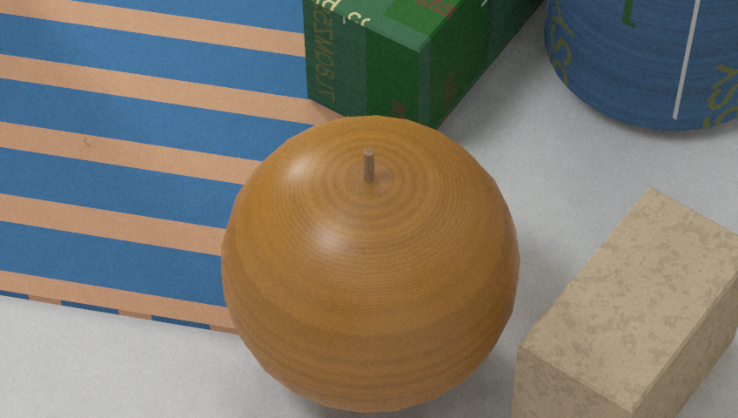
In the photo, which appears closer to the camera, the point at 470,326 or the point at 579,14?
the point at 470,326

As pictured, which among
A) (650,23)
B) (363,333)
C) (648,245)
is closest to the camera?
(363,333)

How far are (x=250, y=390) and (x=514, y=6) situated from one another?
147 millimetres

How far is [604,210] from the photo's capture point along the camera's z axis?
0.513 meters

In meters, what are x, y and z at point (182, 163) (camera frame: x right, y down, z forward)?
(-0.055, -0.013, 0.521)

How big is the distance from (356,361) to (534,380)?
4.7 cm

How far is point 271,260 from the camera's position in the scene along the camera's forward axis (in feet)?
1.398

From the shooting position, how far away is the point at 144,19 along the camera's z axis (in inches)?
21.90

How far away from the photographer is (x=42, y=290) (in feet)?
1.621

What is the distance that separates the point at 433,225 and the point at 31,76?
0.569 ft

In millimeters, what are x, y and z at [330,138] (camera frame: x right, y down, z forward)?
(-10, -17, 439)

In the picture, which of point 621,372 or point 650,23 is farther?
point 650,23

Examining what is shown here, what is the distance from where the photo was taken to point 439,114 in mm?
523

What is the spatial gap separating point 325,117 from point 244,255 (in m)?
0.107

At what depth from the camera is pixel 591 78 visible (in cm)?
52.0

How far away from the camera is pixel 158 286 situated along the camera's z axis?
49.4 centimetres

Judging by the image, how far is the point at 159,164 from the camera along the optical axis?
52.1 centimetres

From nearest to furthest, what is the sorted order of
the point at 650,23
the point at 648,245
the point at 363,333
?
1. the point at 363,333
2. the point at 648,245
3. the point at 650,23

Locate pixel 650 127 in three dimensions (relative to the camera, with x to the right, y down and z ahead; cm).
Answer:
(8.3, -2.4, 52.3)

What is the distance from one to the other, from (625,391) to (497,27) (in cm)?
14.7

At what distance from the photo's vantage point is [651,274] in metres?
0.445
